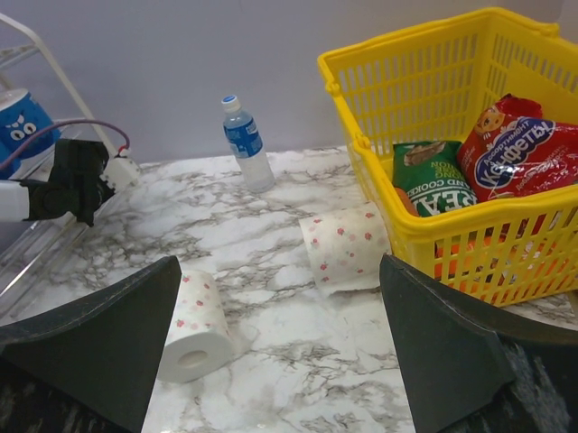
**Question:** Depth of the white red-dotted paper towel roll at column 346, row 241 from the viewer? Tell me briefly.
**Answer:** 49.5 cm, roughly.

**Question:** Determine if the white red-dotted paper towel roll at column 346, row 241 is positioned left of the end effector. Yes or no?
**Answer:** No.

